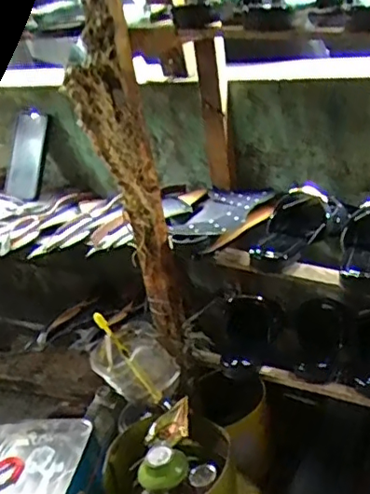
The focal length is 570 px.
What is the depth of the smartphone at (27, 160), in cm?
109.7
